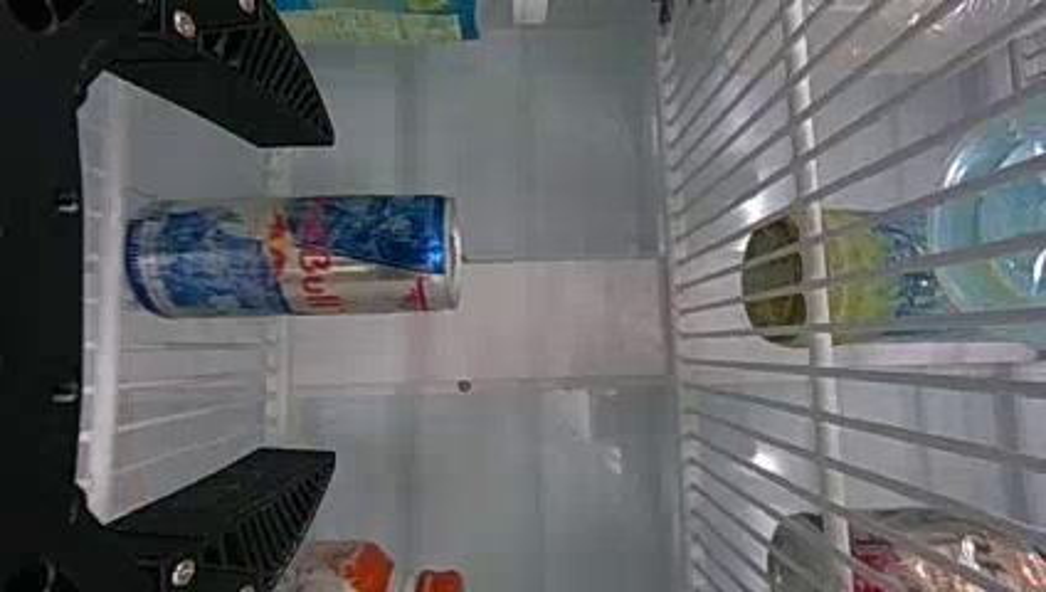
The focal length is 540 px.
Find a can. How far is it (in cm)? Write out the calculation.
Position in the image: (346, 252)
Opposite edges: (126, 263), (459, 250)
Size in pixels = √((459 - 126)² + (263 - 250)²) = 333 px
Actual size ≈ 13.4 cm
Depth = focal length · actual size / size in pixels = 540 · 13.4 / 333 = 21.7 cm
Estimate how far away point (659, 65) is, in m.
0.394
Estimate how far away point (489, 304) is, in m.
0.383
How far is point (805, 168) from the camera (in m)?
0.217
